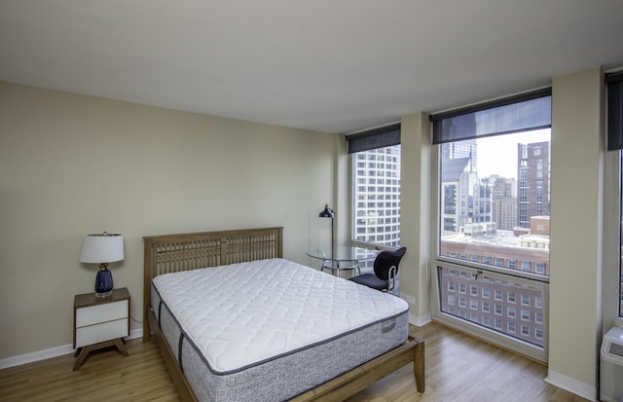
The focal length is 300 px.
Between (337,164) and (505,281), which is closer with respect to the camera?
(505,281)

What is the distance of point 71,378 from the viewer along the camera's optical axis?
2.58 m

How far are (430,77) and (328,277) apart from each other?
7.12 feet

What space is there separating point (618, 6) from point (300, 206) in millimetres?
3713

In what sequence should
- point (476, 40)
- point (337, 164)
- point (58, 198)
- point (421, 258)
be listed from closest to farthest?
point (476, 40) < point (58, 198) < point (421, 258) < point (337, 164)

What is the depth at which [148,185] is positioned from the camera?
3430mm

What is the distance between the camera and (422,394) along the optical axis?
237cm

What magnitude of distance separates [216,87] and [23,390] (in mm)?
2976

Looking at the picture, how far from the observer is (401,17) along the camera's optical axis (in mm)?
1686

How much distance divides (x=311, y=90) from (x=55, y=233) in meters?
2.85

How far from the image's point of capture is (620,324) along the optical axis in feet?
7.88

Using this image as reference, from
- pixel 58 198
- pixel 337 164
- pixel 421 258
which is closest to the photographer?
pixel 58 198

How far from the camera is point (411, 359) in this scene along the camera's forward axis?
7.87ft

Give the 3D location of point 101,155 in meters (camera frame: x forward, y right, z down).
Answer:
(3.16, -2.20, -0.48)

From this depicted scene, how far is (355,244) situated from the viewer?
4.91 meters

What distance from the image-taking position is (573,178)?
2.44 m

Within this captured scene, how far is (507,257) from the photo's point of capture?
3.11 meters

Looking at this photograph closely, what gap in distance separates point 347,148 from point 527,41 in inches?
126

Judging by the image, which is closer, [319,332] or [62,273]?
[319,332]

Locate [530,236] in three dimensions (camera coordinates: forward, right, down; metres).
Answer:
(2.94, 2.13, 0.34)

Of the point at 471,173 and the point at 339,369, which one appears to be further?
the point at 471,173

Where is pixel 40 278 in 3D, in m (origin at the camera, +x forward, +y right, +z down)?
(2.88, -2.59, 0.74)

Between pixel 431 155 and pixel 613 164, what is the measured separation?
1662mm
